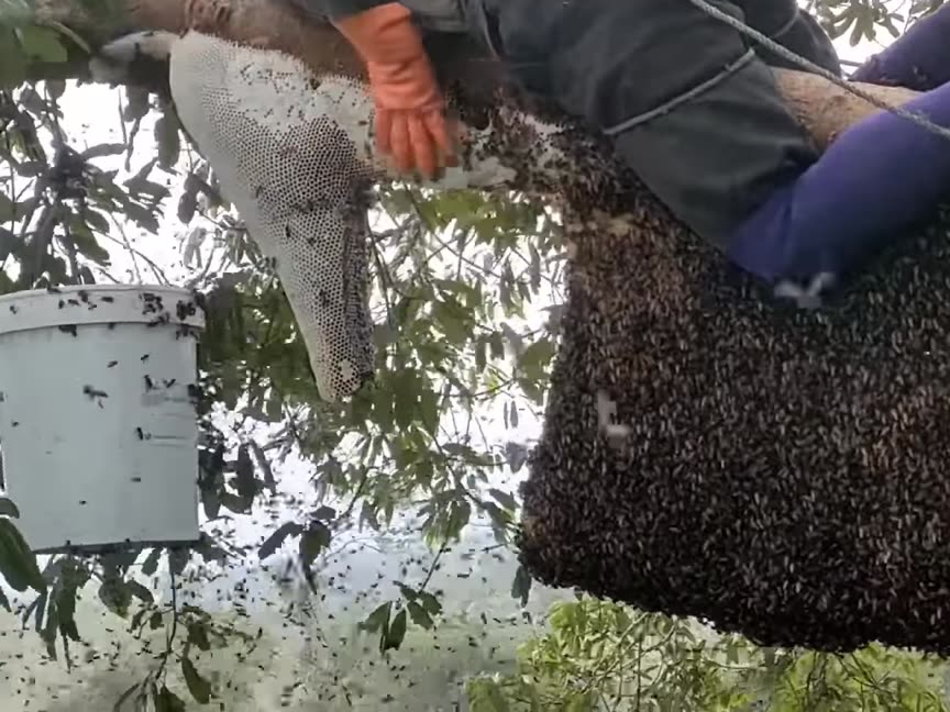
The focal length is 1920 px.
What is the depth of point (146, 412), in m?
2.664
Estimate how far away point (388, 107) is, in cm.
236.4
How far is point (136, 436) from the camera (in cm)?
265.6
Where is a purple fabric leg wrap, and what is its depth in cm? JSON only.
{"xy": [928, 163], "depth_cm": 208.5}
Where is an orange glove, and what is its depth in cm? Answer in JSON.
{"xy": [401, 89], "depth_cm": 234.8}
